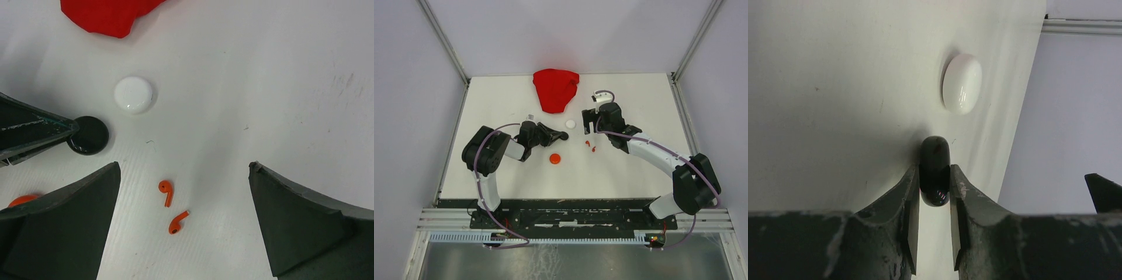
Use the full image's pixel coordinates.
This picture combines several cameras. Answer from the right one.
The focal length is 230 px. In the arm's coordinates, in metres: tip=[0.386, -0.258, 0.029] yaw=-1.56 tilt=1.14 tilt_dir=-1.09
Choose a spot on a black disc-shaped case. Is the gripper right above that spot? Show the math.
Black disc-shaped case: at (935, 169)
Where the gripper would land: (908, 161)
Gap right in the picture ~ -0.010 m (measured parallel to the ground, though from here the point appears right of the landing spot)
Gap up in the picture ~ 0.006 m (measured parallel to the ground, though from here the point appears below the landing spot)
Picture right, in the arm's axes = (cos(yaw), sin(yaw)) = (cos(-1.56), sin(-1.56)) = (0.011, -1.000)
Picture up, in the arm's axes = (-sin(yaw), cos(yaw)) = (1.000, 0.011)
Move = gap right * picture right + gap up * picture up = -0.010 * (0.011, -1.000) + 0.006 * (1.000, 0.011) = (0.006, 0.010) m
Target = tip + move = (0.386, -0.258) + (0.006, 0.010) = (0.392, -0.248) m
Distance to move = sqrt(0.006**2 + 0.010**2) = 0.012 m
Lined up (within 0.02 m)? 0.012 < 0.02, so yes
